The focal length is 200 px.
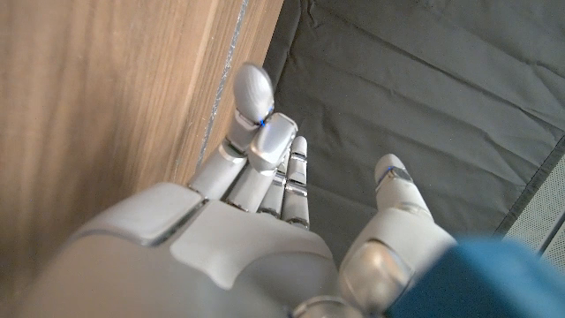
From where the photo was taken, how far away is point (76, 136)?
0.100 metres

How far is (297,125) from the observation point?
0.526 meters

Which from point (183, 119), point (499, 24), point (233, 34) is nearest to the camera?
point (183, 119)

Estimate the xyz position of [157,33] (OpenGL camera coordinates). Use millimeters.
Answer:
(-83, 79, -127)

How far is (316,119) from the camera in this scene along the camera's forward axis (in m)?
0.522

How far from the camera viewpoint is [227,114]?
335 mm

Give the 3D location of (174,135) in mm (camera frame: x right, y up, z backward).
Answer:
(-110, 28, -195)

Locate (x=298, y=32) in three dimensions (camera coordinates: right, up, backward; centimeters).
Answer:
(3.2, 30.4, -48.6)

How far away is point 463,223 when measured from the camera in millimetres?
568

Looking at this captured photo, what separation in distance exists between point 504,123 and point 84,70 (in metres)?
0.784

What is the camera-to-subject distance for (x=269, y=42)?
0.469 m

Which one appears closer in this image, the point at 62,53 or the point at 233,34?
the point at 62,53

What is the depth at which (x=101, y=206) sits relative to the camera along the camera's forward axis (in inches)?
5.28

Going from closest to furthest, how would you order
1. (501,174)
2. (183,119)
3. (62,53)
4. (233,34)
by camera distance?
(62,53) < (183,119) < (233,34) < (501,174)

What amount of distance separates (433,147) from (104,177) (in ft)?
2.138

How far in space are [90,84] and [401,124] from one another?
22.98 inches

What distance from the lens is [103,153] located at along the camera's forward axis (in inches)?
4.73

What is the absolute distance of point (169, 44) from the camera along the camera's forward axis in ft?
0.464

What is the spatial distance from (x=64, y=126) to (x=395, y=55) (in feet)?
1.953

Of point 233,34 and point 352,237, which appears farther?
point 352,237

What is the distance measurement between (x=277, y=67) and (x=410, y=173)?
444mm

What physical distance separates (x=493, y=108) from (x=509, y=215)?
292 millimetres

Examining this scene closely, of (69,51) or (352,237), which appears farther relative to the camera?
(352,237)
